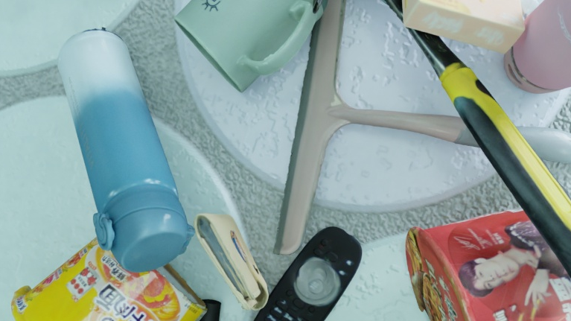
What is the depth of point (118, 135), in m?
0.507
